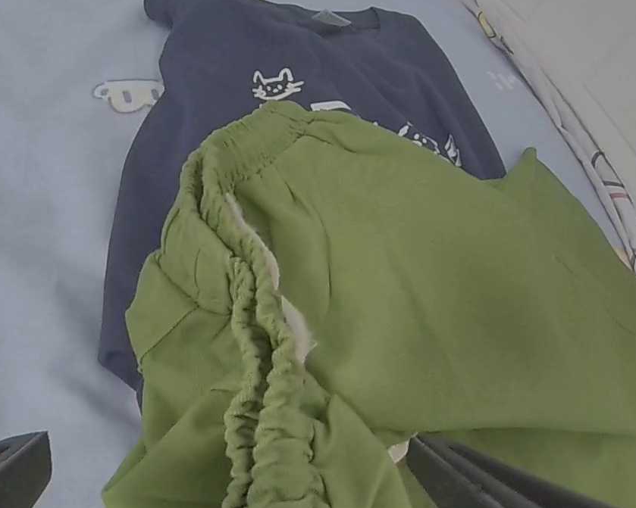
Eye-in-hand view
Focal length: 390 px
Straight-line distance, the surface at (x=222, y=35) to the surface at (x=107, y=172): 13.0 centimetres.
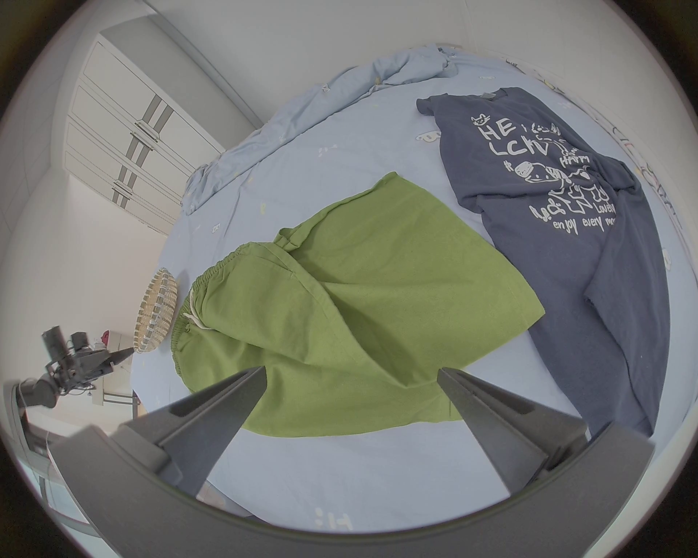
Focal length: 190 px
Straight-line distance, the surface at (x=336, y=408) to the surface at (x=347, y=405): 1.2 centimetres.
